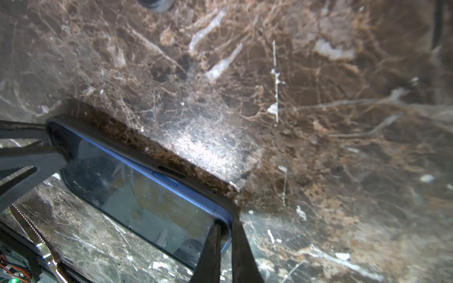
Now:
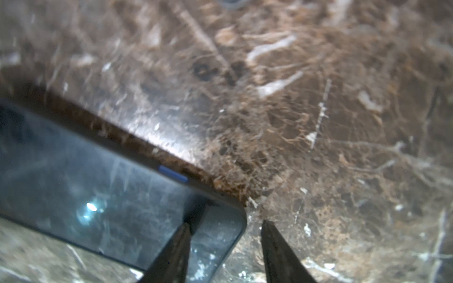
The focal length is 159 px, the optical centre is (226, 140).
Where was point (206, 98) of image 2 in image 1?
[169, 96]
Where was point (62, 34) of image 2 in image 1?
[74, 76]
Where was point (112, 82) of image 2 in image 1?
[107, 101]
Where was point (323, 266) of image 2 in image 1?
[335, 256]
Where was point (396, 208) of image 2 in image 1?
[421, 180]
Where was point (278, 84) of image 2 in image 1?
[223, 64]
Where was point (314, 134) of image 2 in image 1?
[275, 105]
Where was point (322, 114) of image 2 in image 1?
[277, 82]
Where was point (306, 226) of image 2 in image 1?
[298, 208]
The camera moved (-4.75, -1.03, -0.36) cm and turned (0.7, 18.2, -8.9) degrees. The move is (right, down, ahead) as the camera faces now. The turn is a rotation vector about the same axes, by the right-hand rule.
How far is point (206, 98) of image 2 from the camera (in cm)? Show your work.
Match in image 1: (169, 96)
Lens distortion: small
Without the rotation = (169, 96) rotated by (-0.7, -18.2, 8.9) degrees = (112, 76)
Shift in x = 112 - 206 = -94 px
Pixels from centre = 112 - 226 = -114 px
Depth = (focal length * move right - pixels from centre * move ahead) / shift = (159 * (-4.75) - (-114) * (-0.36)) / (-94) = (-755.25 - 41.04) / (-94) = -796.29 / (-94) = 8.5 cm
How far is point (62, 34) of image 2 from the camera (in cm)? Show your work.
Match in image 1: (74, 76)
Lens distortion: small, but non-square pixels can throw off triangulation
Depth by eye ~ 7.7 cm
